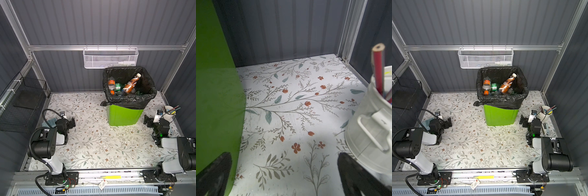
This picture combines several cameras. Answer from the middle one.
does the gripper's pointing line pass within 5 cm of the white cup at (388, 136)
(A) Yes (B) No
B
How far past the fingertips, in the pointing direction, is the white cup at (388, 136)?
1.5 cm
